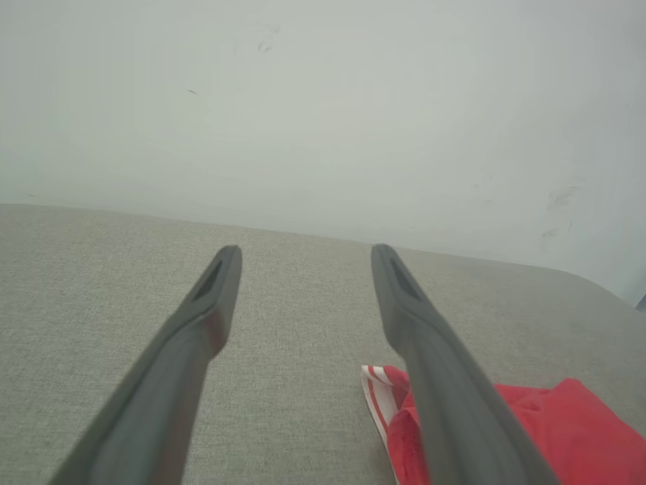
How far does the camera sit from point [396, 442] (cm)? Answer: Roughly 19.5 cm from the viewpoint.
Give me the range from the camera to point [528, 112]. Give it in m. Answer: The camera is 0.653 m from point [528, 112].
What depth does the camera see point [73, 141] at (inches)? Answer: 21.0 in.
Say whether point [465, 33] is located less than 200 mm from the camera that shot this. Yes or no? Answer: no
